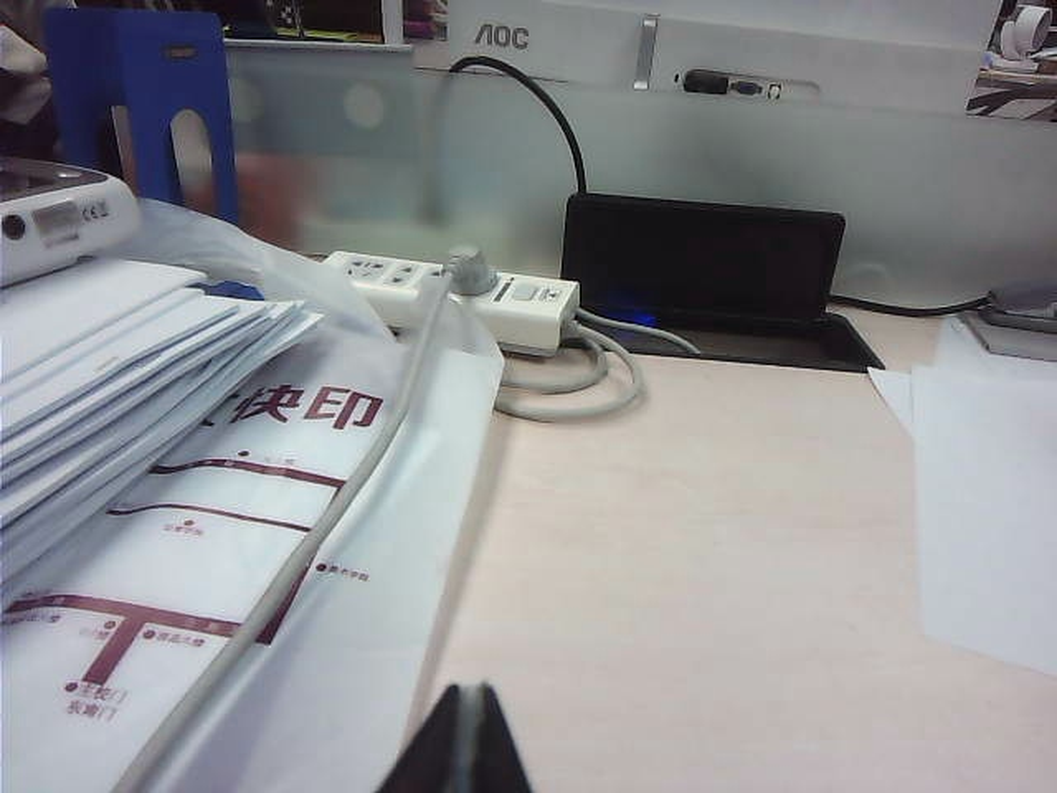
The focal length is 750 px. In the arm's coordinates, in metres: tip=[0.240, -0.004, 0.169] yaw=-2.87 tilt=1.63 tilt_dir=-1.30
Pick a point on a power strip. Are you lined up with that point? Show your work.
Power strip: pixel (526, 309)
Spot straight below the gripper: below the picture
Offset right in the picture ≈ -0.003 m
Offset up in the picture ≈ 0.417 m
Picture right, in the arm's axes = (cos(yaw), sin(yaw)) = (cos(-2.87), sin(-2.87)) = (-0.963, -0.268)
Picture up, in the arm's axes = (-sin(yaw), cos(yaw)) = (0.268, -0.963)
Move = offset right × picture right + offset up × picture up = -0.003 × (-0.963, -0.268) + 0.417 × (0.268, -0.963) = (0.115, -0.401) m
Goal = tip + move = (0.240, -0.004) + (0.115, -0.401) = (0.355, -0.405) m
Length of the move = √(0.115² + (-0.401)²) = 0.417 m
Lined up (within 0.02 m)? 0.417 ≥ 0.02, so no
